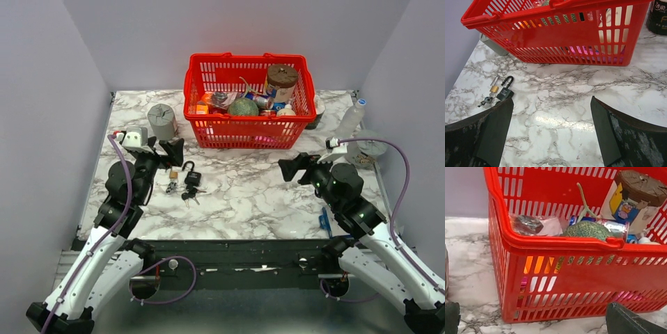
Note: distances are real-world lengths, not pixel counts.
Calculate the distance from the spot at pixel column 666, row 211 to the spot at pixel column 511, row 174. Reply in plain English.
It's about 0.369 m.
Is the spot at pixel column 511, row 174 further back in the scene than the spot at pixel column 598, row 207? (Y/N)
N.
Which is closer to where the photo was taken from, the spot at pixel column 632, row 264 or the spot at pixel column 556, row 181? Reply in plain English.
Going with the spot at pixel column 632, row 264.
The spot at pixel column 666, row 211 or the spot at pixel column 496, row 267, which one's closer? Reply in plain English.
The spot at pixel column 496, row 267 is in front.
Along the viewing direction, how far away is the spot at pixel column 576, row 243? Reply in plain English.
It's 0.324 m away.
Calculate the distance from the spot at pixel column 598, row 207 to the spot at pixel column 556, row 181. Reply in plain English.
Roughly 0.140 m.
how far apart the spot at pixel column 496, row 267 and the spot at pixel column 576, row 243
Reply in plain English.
Close to 0.240 m.
